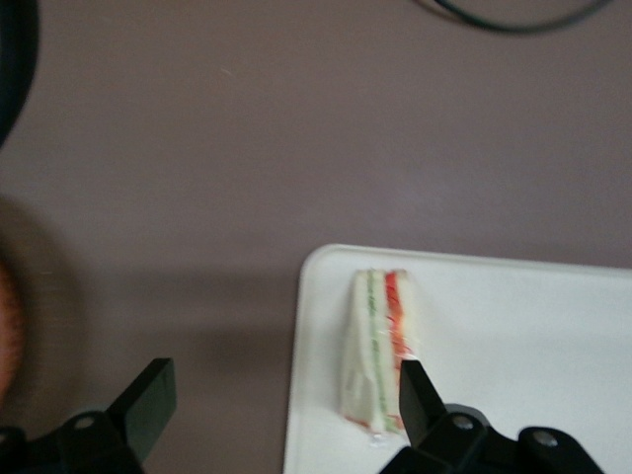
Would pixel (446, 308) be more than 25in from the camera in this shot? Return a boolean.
false
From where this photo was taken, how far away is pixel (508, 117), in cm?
Somewhere near 37.2cm.
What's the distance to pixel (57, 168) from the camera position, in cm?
About 37.2cm from the camera.
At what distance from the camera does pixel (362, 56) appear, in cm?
37.2cm.
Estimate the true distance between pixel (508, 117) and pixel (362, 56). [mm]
I get 154mm.
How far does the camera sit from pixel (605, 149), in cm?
Around 37.2cm.
